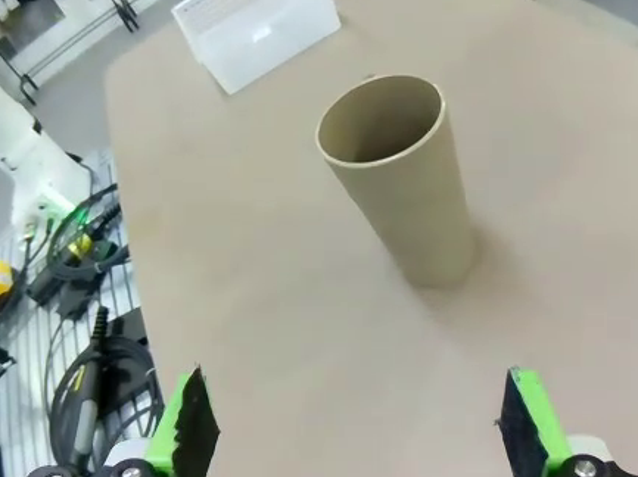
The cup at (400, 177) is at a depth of 31.3 cm.
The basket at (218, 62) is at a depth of 67.9 cm.
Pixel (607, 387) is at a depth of 31.9 cm.
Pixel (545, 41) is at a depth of 53.5 cm.
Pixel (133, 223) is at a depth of 63.8 cm.
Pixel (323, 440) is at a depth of 38.4 cm.
